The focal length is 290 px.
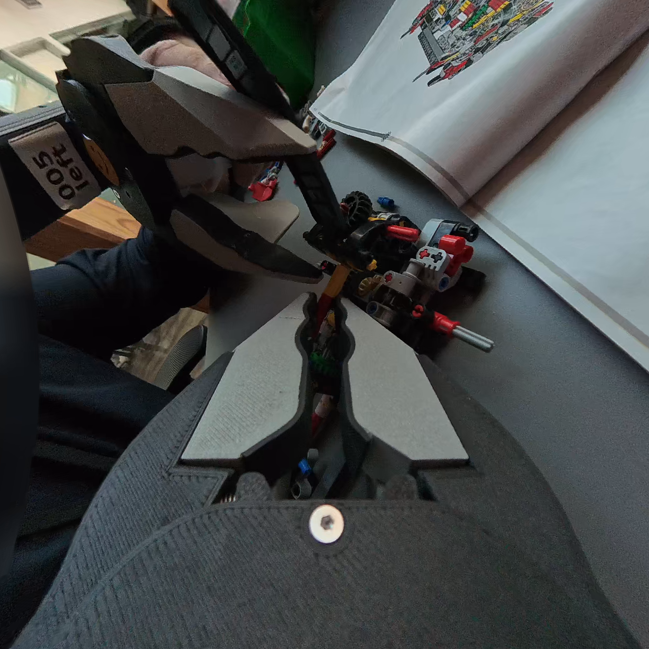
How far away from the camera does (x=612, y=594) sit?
2.97 inches

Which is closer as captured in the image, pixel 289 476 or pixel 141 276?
pixel 289 476

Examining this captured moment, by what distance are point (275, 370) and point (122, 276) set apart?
353 millimetres

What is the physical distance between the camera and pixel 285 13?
1.377 feet

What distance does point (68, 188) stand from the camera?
0.162m

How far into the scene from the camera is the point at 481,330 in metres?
0.122

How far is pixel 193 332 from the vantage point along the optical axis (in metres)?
0.487

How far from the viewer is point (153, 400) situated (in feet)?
1.076

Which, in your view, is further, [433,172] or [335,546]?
[433,172]

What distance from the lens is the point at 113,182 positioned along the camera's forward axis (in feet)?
0.551

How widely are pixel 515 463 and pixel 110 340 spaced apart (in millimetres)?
438

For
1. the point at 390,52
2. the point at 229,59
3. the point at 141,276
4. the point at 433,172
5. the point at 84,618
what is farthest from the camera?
the point at 141,276

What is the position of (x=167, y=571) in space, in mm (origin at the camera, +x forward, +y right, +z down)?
(44, -24, 38)

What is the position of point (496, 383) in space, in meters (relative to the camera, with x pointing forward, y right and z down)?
(0.112, 0.067, 0.023)

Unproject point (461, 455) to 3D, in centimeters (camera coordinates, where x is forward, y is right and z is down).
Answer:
(6.5, 3.1, 3.0)

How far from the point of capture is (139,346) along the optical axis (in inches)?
124.63

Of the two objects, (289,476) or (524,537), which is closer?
(524,537)

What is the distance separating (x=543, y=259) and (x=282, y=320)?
10.4 cm

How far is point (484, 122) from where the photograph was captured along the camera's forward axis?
5.00 inches

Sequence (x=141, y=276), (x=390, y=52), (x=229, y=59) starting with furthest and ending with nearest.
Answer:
1. (x=141, y=276)
2. (x=390, y=52)
3. (x=229, y=59)

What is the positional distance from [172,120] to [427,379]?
12.8cm

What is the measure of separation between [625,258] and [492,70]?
0.102m

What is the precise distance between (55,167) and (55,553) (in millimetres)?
249
